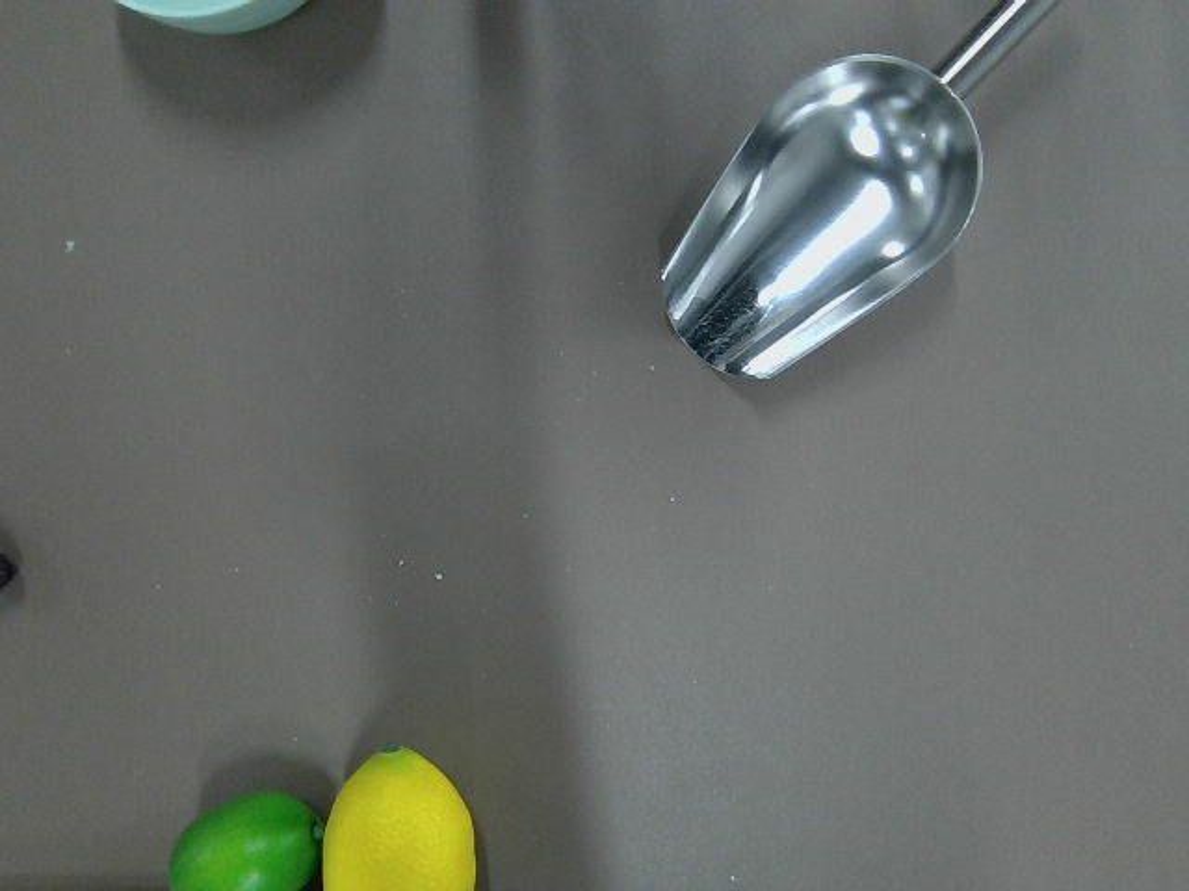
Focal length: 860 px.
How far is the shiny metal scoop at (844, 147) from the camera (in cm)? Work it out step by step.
Actual span: about 9.6 cm
Opposite edges: (784, 94), (952, 243)
Span in the image = sqrt((952 - 784)^2 + (243 - 94)^2) = 225 px
Distance = focal length * actual span / span in the image = 860 * 9.6 / 225 = 36.7 cm
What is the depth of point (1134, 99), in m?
0.389
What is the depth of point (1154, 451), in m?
0.390
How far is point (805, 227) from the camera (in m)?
0.376
